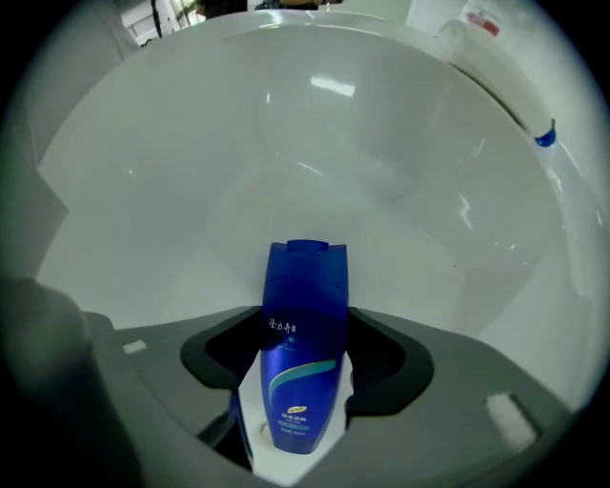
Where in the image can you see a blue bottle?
[306,353]

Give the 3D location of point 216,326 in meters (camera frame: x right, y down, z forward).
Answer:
(-0.042, 0.041, 0.056)

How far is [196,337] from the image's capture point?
4.3 cm

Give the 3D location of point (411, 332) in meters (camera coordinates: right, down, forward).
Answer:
(0.047, 0.041, 0.049)

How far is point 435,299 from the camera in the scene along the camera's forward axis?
0.453 ft

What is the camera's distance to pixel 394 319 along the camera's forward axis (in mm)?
65

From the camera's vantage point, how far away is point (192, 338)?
4.2cm

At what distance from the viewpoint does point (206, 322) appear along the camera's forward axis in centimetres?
5.7

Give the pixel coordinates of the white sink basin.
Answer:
(285,143)

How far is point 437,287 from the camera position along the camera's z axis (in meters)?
0.140

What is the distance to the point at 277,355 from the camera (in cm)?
6.5

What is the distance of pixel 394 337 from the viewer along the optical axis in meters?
0.048
